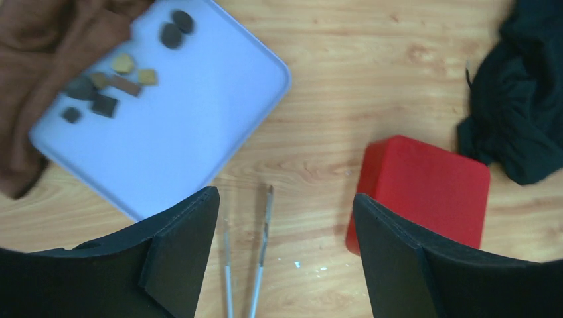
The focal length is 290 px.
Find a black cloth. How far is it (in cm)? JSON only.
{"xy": [510, 129], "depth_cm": 45.2}
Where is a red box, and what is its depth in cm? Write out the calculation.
Pixel: (423, 180)
Opposite edges: (362, 165), (485, 208)
Size in the image = √((485 - 362)² + (208 - 165)²) = 130 px
Physical size ≈ 19.1 cm
Depth = focal length · physical size / size in the image = 290 · 19.1 / 130 = 42.6 cm
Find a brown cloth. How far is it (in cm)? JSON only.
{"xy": [59, 33], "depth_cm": 36.5}
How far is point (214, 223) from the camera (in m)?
0.147
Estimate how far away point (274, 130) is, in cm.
43.7
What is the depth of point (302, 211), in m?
0.434
